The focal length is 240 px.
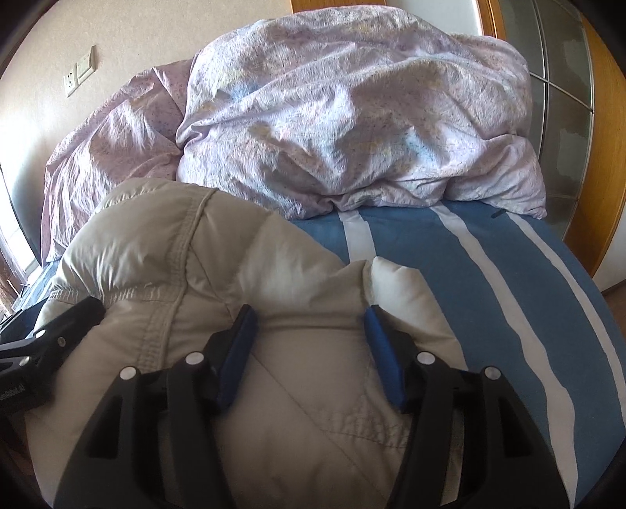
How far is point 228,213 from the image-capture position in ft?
0.425

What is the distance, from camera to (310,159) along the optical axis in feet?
0.881

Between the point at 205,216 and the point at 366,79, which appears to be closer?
the point at 205,216

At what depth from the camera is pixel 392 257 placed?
231 mm

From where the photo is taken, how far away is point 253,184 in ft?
0.889

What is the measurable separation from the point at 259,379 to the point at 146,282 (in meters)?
0.078

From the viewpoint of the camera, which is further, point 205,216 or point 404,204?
point 404,204

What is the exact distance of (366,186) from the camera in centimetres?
29.4

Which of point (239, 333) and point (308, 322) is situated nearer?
point (239, 333)

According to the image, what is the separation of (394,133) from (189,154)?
277 millimetres

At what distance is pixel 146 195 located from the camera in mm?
126

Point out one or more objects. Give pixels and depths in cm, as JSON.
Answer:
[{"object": "crumpled lilac duvet", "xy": [352, 118], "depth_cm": 22.2}]

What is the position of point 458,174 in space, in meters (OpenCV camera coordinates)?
(0.180, -0.099, 0.244)

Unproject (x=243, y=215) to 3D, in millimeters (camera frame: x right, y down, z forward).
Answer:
(-40, -23, 133)

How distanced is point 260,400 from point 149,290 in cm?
8.1

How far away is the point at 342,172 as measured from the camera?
274 mm

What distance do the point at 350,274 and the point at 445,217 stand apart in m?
0.222

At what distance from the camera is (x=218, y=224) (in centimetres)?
12.4
